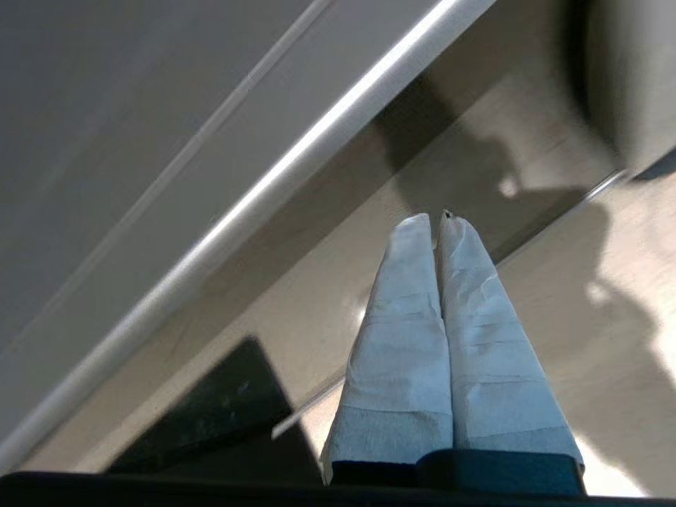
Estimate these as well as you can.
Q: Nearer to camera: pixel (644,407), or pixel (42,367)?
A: pixel (42,367)
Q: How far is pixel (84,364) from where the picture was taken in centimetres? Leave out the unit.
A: 15
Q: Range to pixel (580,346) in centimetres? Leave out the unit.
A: 32
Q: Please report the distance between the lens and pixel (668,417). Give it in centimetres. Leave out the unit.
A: 28
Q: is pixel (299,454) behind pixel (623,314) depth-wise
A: Yes.
